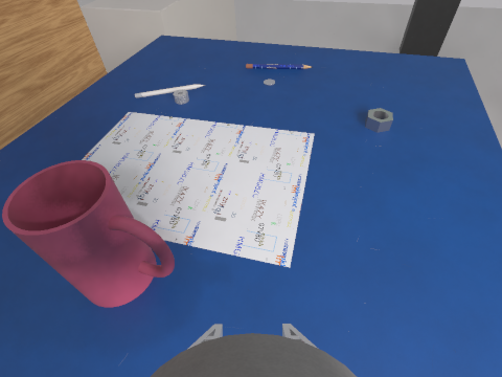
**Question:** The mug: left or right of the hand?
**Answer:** left

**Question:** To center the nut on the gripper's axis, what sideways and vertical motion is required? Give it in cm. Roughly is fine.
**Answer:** right: 17, up: 14

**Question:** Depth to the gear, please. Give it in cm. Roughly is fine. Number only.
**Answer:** 46

